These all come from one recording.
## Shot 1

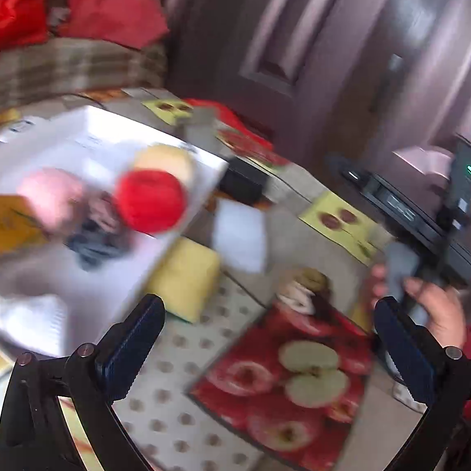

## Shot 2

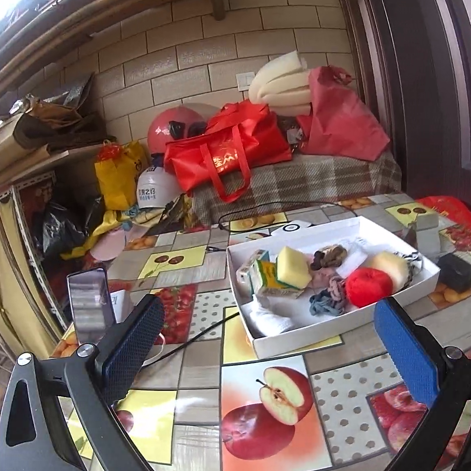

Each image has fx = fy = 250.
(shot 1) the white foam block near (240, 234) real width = 5.4cm
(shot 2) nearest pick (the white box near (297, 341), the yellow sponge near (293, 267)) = the white box
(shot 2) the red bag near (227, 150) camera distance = 75.0cm
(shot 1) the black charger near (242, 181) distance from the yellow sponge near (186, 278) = 16.9cm
